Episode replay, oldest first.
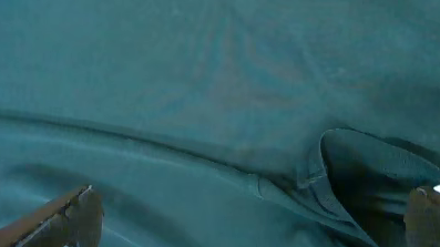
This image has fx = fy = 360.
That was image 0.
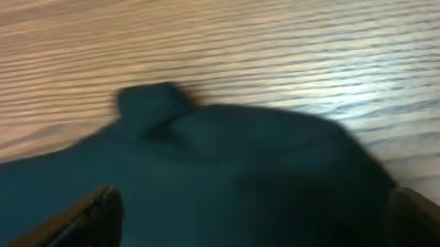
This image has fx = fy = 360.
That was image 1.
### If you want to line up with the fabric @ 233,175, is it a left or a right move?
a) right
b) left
b

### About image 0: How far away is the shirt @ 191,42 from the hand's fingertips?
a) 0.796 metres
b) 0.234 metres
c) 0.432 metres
b

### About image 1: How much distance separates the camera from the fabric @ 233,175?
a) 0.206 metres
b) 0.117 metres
a

